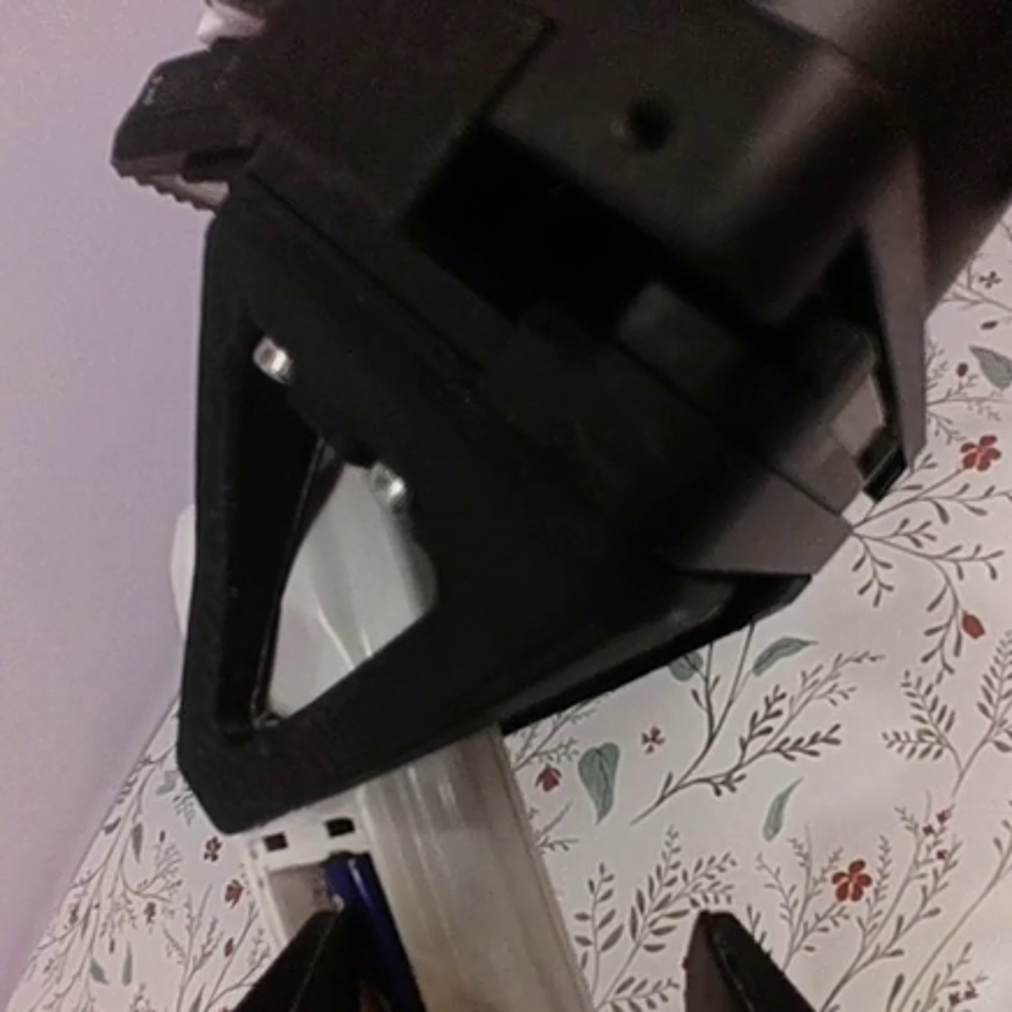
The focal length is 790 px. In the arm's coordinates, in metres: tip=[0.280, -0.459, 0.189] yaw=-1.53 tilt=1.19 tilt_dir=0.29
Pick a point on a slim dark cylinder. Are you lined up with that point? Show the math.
Slim dark cylinder: at (367, 917)
Going straight down, the gripper lands at: (525, 955)
Gap right in the picture ≈ -0.017 m
Gap up in the picture ≈ 0.004 m
Picture right, in the arm's axes = (cos(yaw), sin(yaw)) = (cos(-1.53), sin(-1.53)) = (0.041, -0.999)
Picture up, in the arm's axes = (-sin(yaw), cos(yaw)) = (0.999, 0.041)
Move = gap right · picture right + gap up · picture up = -0.017 · (0.041, -0.999) + 0.004 · (0.999, 0.041) = (0.003, 0.017) m
Target = tip + move = (0.280, -0.459) + (0.003, 0.017) = (0.283, -0.442) m
Distance to move = √(0.003² + 0.017²) = 0.017 m
Lined up (within 0.02 m)? 0.017 < 0.02, so yes
